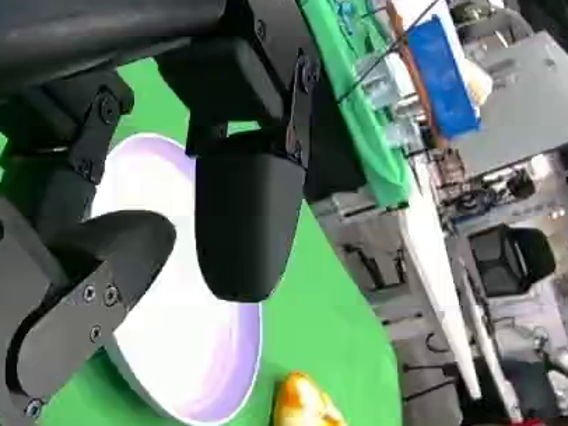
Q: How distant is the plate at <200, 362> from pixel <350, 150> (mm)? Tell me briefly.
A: About 716 millimetres, straight-line.
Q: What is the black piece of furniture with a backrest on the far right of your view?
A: An office chair
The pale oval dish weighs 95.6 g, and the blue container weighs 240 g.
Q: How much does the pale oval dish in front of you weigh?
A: The pale oval dish weighs 95.6 g.
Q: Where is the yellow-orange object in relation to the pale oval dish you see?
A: The yellow-orange object is next to the pale oval dish, on the green surface.
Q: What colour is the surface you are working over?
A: Bright green
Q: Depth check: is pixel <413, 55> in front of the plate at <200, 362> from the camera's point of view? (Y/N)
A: N
